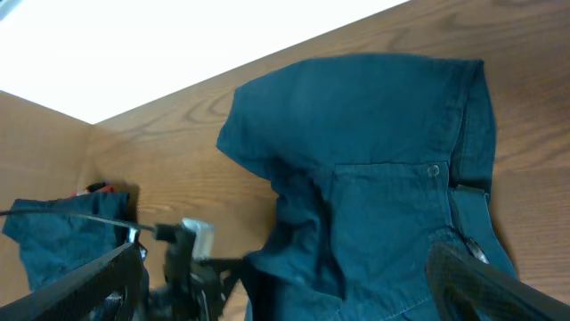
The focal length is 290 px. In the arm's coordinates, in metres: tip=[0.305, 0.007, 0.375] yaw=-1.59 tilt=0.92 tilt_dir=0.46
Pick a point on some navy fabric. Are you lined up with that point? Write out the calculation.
Navy fabric: pixel (362, 128)
Going straight down, the gripper lands at: (423, 267)
Error right in the image ~ -0.064 m
Error up in the image ~ 0.230 m
Image right, in the arm's axes = (cos(yaw), sin(yaw)) = (cos(-1.59), sin(-1.59)) = (-0.019, -1.000)
Image up, in the arm's axes = (-sin(yaw), cos(yaw)) = (1.000, -0.019)
Move = error right * image right + error up * image up = -0.064 * (-0.019, -1.000) + 0.230 * (1.000, -0.019) = (0.231, 0.060) m
Target = tip + move = (0.305, 0.007) + (0.231, 0.060) = (0.536, 0.067) m
Distance to move = sqrt(0.231**2 + 0.060**2) = 0.239 m
Lined up (within 0.02 m)? 0.239 >= 0.02, so no
